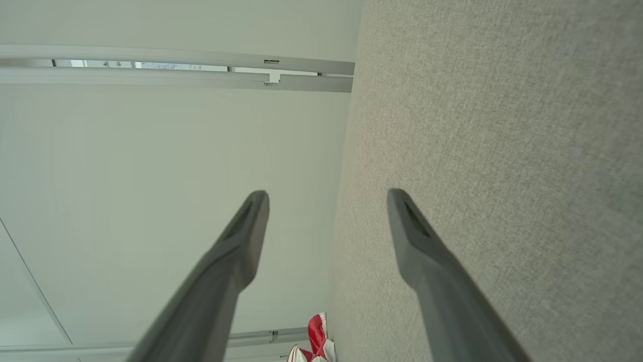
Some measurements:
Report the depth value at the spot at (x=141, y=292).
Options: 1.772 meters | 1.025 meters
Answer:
1.025 meters
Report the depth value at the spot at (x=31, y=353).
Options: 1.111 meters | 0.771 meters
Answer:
1.111 meters
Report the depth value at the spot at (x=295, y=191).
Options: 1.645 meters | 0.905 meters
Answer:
0.905 meters
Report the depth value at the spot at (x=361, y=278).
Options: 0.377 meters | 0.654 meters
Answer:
0.377 meters
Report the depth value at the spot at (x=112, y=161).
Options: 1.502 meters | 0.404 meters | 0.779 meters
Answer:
0.779 meters
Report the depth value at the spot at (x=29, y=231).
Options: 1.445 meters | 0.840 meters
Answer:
0.840 meters
